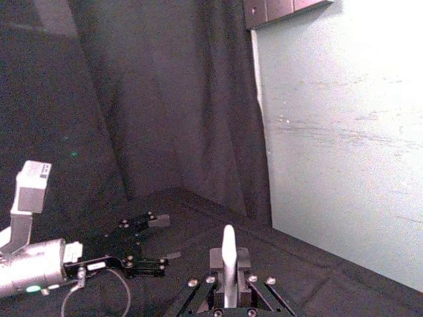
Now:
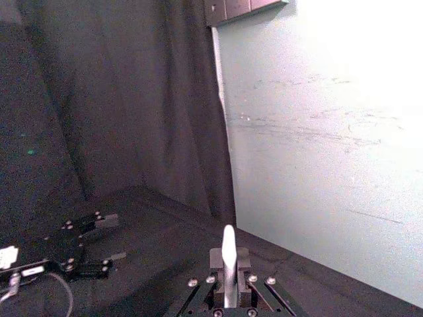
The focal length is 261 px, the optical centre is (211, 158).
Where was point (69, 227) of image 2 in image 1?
[126, 226]
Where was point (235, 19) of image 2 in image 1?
[276, 21]
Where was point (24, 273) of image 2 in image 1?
[89, 267]
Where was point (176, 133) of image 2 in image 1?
[214, 135]
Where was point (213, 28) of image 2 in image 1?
[253, 31]
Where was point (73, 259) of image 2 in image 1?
[132, 257]
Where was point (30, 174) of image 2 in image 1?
[79, 173]
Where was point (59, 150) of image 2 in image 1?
[105, 152]
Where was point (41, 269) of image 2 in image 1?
[104, 264]
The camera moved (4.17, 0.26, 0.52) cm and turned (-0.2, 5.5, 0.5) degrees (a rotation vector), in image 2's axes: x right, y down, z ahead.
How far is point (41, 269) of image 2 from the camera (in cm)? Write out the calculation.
Same point in image 1: (104, 264)
Lens distortion: small
Corrected for the turn = (104, 264) rotated by (0.2, -5.5, -0.5) degrees = (75, 269)
Shift in x = 75 − 41 = 34 px
Pixels from centre = 75 − 211 = -136 px
Depth = (focal length × move right − pixels from centre × move ahead) / shift = (261 × 4.17 − (-136) × 0.52) / 34 = (1088.37 − (-70.72)) / 34 = 1159.09 / 34 = 34.1 cm
